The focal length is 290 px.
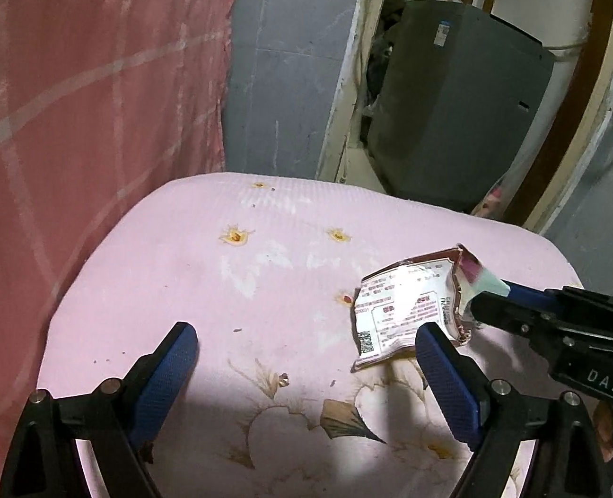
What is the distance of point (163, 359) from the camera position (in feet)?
0.274

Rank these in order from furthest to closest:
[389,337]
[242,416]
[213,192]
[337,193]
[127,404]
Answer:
[337,193] → [213,192] → [389,337] → [242,416] → [127,404]

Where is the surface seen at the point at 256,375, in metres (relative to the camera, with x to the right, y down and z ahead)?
(-0.022, 0.055, 0.115)

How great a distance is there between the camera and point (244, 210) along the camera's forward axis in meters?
0.180

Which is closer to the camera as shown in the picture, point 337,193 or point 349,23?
point 337,193

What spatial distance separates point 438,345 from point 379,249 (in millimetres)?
105

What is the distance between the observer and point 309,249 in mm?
175

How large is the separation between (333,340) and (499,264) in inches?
6.76

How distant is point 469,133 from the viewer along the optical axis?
2.873 feet

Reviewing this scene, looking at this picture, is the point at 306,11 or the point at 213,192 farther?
the point at 306,11

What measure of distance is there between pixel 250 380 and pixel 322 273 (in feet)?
0.245

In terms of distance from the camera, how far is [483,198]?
1089mm

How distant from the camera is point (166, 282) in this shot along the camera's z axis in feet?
0.454

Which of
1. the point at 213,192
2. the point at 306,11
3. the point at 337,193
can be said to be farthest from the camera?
the point at 306,11

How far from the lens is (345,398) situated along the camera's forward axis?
0.385 feet

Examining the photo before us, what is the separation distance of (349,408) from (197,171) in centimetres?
34.6

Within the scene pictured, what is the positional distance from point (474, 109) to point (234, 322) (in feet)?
3.459

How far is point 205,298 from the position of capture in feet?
0.449

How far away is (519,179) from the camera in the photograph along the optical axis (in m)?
0.912

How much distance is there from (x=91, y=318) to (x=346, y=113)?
1.770ft

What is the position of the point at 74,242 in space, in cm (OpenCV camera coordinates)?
(-14.5, -0.3, 13.9)

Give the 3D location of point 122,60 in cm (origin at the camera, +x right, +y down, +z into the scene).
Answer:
(-12.0, -12.3, 13.2)

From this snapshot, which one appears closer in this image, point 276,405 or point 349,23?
point 276,405
